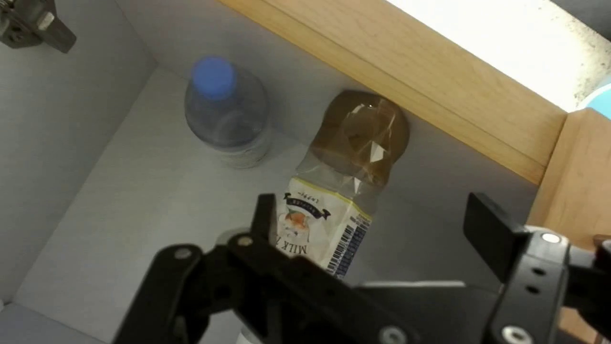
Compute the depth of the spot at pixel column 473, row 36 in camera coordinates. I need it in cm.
58.6 centimeters
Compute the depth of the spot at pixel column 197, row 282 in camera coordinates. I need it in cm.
10.2 centimeters
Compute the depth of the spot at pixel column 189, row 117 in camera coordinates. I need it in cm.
30.9 centimeters
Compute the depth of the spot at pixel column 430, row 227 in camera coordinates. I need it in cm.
52.9 centimeters
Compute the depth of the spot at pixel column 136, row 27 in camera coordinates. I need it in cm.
37.7 centimeters
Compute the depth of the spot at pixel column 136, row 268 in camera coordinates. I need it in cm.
46.9 centimeters
